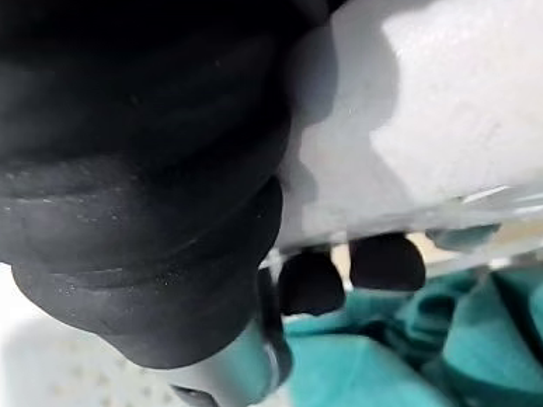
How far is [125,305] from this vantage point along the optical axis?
0.061 meters

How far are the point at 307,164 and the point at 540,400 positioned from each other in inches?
4.61

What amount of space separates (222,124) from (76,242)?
0.023 meters

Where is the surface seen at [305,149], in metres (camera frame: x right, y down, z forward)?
(0.005, -0.008, 0.066)

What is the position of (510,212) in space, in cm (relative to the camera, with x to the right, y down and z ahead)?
(5.1, 0.2, 8.6)

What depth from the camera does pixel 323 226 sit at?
0.084 m

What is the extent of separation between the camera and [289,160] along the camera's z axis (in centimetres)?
6.9

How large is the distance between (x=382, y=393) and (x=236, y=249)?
0.116 meters

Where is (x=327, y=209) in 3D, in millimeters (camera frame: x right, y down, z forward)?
(10, 1, 77)

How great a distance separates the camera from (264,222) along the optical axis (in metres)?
0.064

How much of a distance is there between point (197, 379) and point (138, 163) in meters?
0.046

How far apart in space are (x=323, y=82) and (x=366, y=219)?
0.029 meters

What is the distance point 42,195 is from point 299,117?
0.035 meters

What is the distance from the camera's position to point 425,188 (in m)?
0.064

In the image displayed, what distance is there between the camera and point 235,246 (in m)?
0.061

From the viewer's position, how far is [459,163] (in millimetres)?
59

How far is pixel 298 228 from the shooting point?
0.087 meters

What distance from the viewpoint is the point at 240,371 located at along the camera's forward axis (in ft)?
0.264
